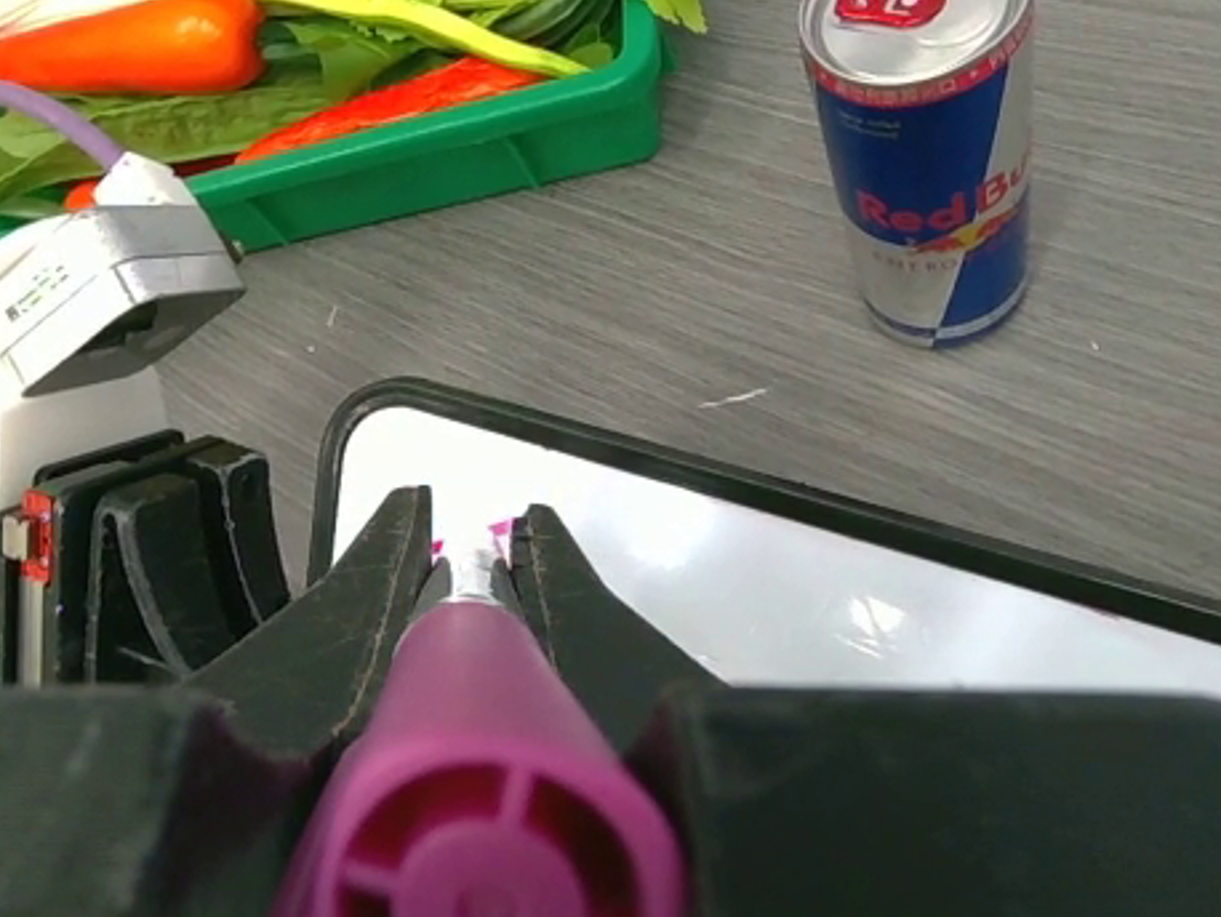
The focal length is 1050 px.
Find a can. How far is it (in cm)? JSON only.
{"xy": [915, 14], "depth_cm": 23.6}
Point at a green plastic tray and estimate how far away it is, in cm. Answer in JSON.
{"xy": [577, 126], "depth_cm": 39.0}
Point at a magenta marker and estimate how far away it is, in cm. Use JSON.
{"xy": [481, 886], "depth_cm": 4.8}
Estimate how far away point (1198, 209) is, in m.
0.32
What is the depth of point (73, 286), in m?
0.21
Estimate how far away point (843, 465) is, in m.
0.34
